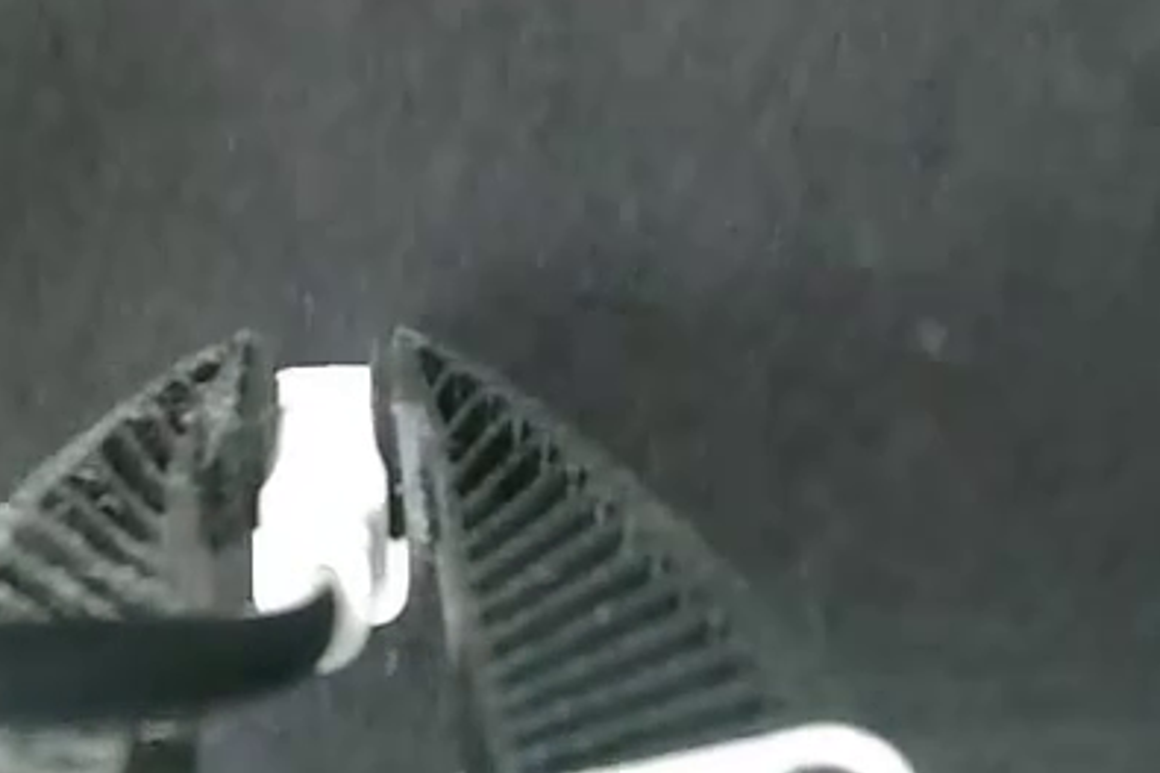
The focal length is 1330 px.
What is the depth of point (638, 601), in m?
0.094
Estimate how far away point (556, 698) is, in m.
0.087
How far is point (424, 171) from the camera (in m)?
0.153
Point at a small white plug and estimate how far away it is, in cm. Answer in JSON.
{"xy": [327, 501], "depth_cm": 11.8}
